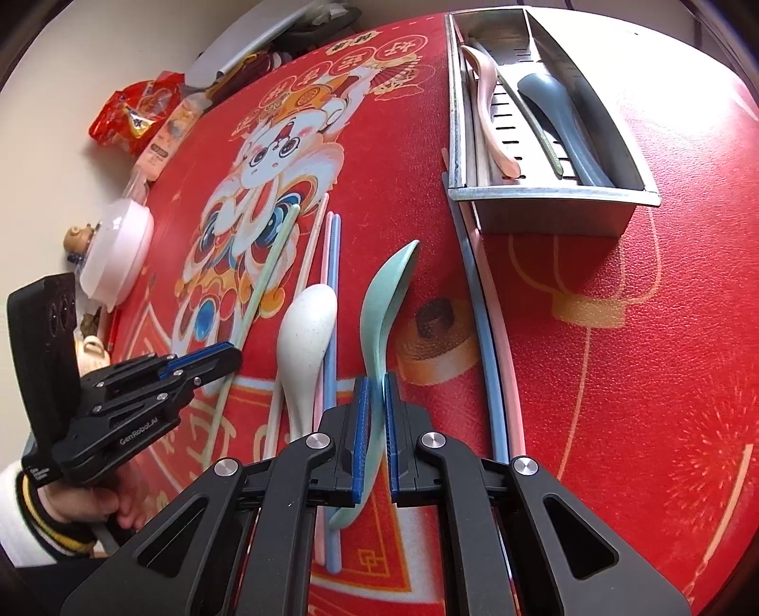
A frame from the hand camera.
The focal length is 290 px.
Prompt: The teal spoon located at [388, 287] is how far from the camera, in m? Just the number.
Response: 0.13

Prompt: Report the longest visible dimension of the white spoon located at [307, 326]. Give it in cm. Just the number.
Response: 7

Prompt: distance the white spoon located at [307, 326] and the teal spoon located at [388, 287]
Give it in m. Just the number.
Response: 0.05

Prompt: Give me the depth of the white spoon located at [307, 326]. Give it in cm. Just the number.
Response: 15

